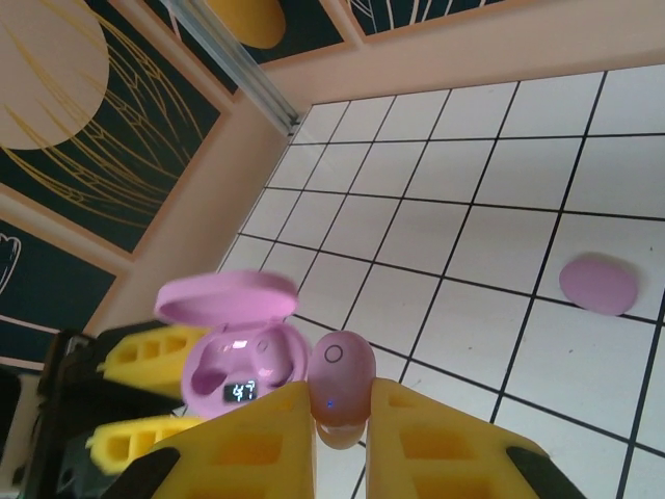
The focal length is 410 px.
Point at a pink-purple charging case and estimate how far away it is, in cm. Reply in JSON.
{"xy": [243, 304], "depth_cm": 17.0}
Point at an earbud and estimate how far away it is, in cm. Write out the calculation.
Position in the image: (268, 347)
Opposite edges: (252, 362), (289, 353)
Span in pixels = sqrt((289 - 252)**2 + (362 - 353)**2) = 38 px
Real span ~ 1.5 cm
Depth = focal length * real span / span in pixels = 410 * 1.5 / 38 = 16.2 cm
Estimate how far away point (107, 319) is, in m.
0.671
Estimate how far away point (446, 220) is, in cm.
50.4
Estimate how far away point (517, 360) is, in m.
0.383
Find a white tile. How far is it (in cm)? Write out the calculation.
Position in the image: (553, 106)
Opposite edges: (512, 104), (592, 104)
Span in pixels = 592 - 512 = 80 px
Real span ~ 9.2 cm
Depth = focal length * real span / span in pixels = 410 * 9.2 / 80 = 47.1 cm
